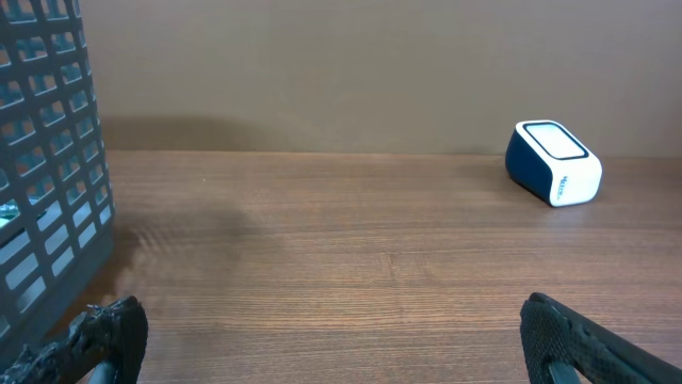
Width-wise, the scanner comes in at 14.0 centimeters.
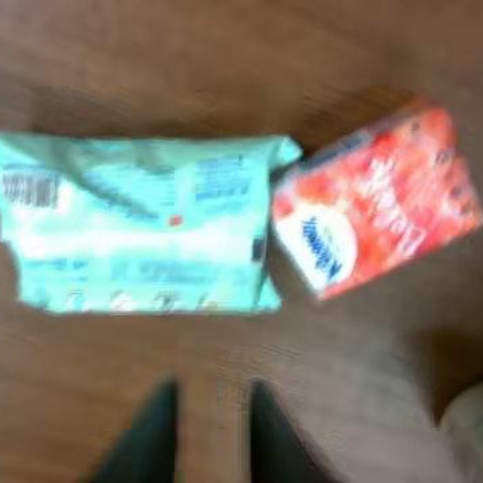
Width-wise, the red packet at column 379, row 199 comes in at 7.2 centimeters.
